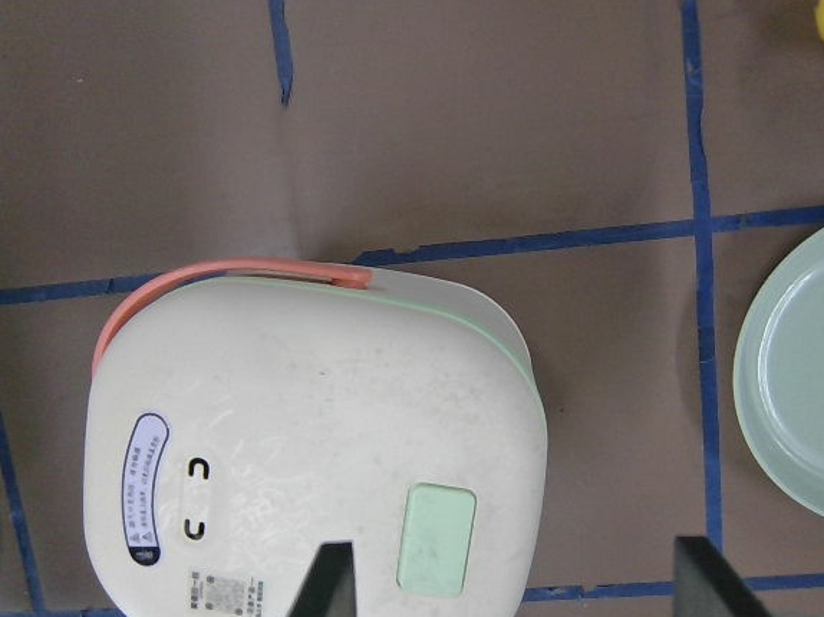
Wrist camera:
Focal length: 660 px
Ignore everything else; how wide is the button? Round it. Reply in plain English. A gripper closing on the button needs an opening of about 1 inch.
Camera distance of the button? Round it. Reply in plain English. Relative to the camera, the button sits at a depth of 10 inches.
